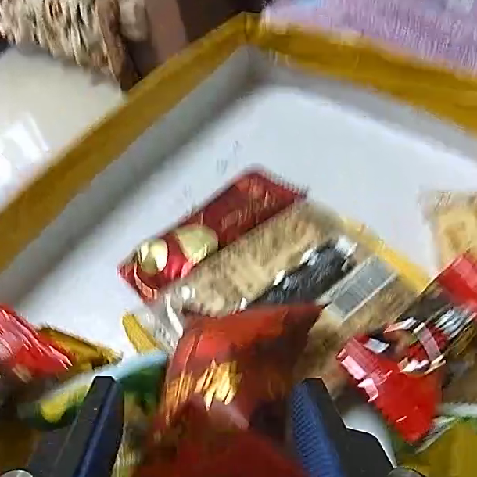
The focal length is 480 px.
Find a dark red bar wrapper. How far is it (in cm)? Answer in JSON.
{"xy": [253, 199], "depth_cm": 20.4}
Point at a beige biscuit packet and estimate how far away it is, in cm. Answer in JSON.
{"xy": [471, 224], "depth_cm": 17.6}
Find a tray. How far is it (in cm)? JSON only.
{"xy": [371, 128], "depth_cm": 23.0}
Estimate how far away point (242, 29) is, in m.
0.244
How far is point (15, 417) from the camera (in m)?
0.146
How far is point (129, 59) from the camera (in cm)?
155.9
